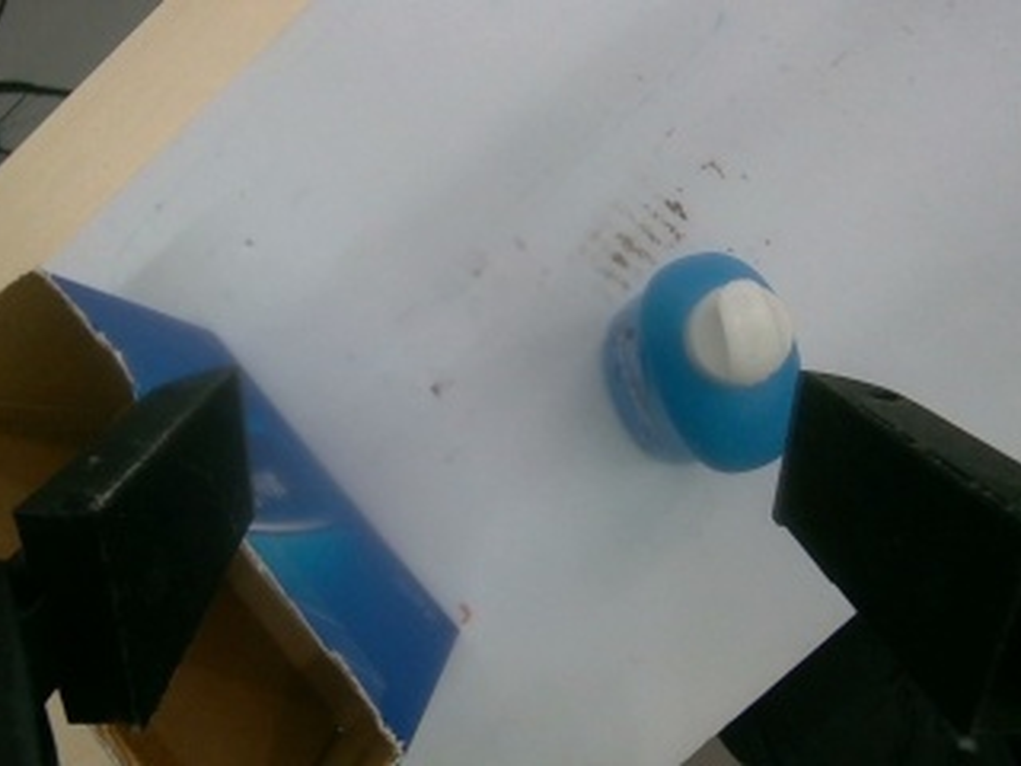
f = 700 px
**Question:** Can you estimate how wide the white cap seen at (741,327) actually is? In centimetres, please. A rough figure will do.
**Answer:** 3 cm

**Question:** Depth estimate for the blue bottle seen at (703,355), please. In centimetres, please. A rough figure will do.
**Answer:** 23 cm

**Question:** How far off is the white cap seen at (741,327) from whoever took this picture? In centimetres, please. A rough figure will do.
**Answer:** 22 cm

